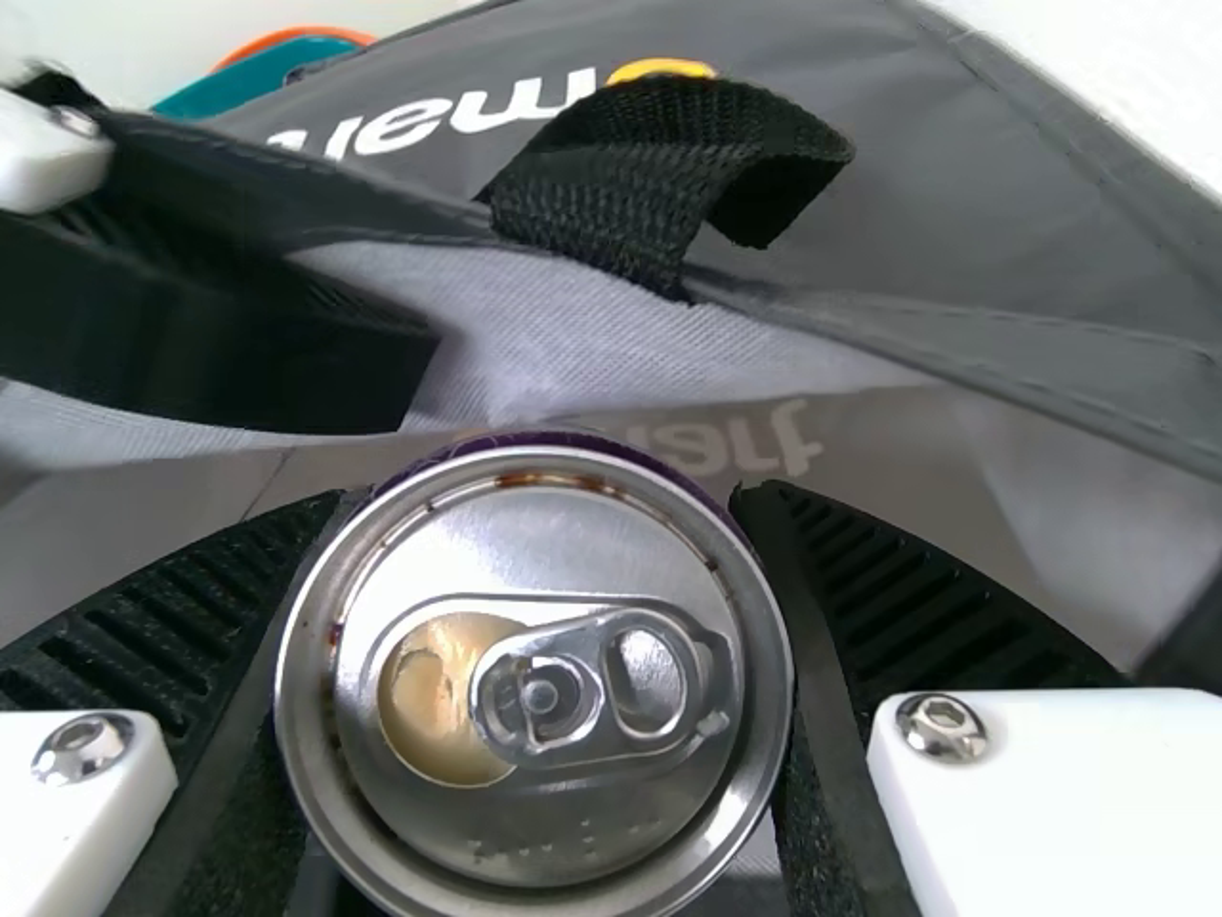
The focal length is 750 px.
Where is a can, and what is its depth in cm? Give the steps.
Pixel: (554, 820)
Edges: (275, 674), (791, 674)
Size in the image = 791 - 275 = 516 px
Physical size ≈ 5.5 cm
Depth = focal length · physical size / size in the image = 750 · 5.5 / 516 = 8.0 cm
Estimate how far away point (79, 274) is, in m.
0.10
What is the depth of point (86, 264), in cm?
10.3
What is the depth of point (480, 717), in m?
0.08
